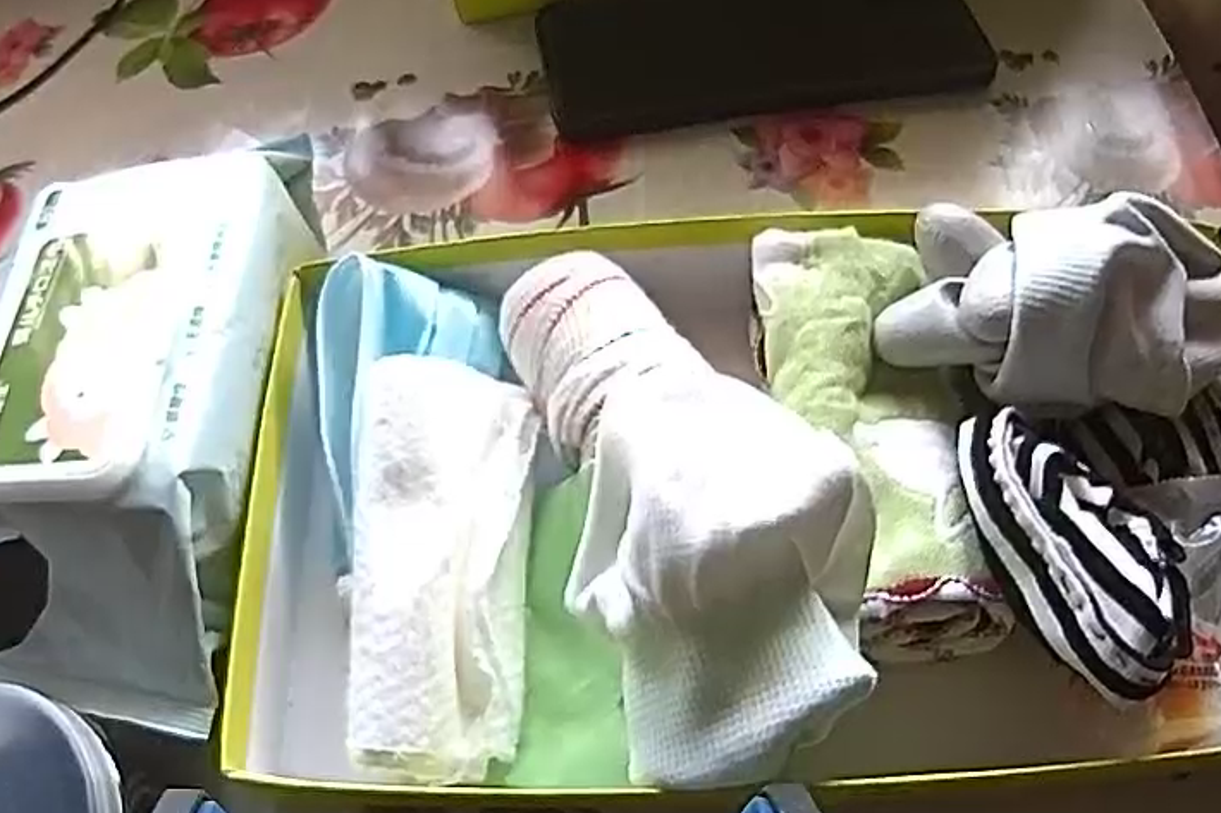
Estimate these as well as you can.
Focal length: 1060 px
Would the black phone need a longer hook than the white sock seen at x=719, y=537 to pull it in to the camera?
Yes
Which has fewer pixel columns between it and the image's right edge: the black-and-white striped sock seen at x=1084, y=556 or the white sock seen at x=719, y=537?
The black-and-white striped sock
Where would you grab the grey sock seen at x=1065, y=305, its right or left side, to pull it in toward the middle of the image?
Left
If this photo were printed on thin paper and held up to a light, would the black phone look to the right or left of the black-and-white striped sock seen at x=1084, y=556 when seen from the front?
Left
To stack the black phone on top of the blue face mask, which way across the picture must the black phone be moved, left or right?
Left
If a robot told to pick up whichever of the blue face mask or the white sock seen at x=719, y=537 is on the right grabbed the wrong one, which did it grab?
The blue face mask
